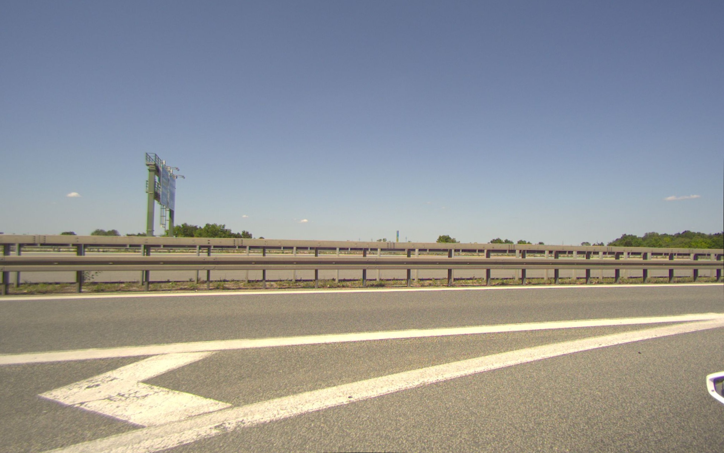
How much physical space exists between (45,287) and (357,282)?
24.7 ft

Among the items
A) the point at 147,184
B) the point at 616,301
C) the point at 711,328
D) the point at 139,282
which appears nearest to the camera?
the point at 711,328

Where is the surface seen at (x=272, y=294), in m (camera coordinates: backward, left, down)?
(-7.85, 1.95, 1.32)

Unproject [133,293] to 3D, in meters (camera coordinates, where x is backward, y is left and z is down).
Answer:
(-7.39, 4.61, 1.23)

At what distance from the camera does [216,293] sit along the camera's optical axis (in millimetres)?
7680

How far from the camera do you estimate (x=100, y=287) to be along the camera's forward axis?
8.80 metres

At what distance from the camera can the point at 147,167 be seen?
4077 cm

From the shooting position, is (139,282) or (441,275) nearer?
(139,282)

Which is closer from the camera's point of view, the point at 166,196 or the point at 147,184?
the point at 147,184

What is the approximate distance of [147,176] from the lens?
4077 cm

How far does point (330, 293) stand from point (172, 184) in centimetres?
5210

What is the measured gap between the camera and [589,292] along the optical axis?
9.23 m

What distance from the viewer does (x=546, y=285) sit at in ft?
33.3

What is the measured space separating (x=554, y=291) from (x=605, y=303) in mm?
1508

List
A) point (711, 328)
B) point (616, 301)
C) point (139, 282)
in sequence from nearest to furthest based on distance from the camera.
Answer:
1. point (711, 328)
2. point (616, 301)
3. point (139, 282)

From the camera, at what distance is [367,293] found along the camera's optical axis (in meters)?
8.16

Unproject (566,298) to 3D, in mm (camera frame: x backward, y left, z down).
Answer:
(-8165, -4431, 1468)

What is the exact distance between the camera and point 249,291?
8.02 meters

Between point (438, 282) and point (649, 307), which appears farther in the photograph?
point (438, 282)

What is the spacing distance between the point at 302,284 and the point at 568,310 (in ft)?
21.2

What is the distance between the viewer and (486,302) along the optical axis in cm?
736

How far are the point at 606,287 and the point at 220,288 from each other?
10.2m

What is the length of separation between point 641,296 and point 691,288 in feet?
10.1
